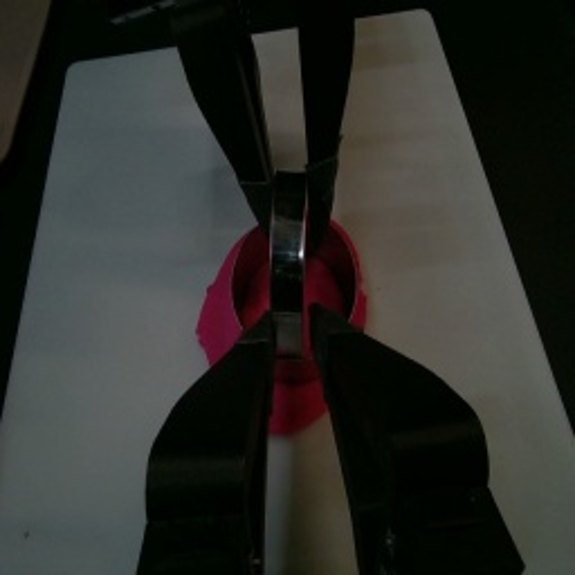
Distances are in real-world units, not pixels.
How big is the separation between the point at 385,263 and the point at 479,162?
0.074 metres

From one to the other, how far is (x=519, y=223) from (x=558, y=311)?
0.129ft

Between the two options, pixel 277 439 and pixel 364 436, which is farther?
pixel 277 439

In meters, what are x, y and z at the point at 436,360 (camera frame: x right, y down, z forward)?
(0.070, 0.024, 0.167)

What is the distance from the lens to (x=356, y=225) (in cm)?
18.8

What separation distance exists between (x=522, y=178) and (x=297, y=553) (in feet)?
0.621

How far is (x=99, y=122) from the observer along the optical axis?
0.212m

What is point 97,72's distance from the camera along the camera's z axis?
22.3 cm

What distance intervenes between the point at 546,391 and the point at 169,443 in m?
0.170

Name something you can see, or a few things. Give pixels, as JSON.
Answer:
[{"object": "cutter", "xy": [295, 275]}, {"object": "dough", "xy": [225, 315]}]

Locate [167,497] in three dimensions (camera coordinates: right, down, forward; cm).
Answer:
(-2.4, 3.1, 6.9)

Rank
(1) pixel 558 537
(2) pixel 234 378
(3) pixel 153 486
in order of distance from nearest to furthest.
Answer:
(3) pixel 153 486 < (2) pixel 234 378 < (1) pixel 558 537

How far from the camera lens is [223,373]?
10.6 cm

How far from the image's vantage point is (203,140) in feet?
0.684

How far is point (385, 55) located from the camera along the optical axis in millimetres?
221

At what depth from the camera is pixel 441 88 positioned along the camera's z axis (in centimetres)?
21.2

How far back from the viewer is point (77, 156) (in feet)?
0.676

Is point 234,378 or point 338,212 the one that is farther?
point 338,212
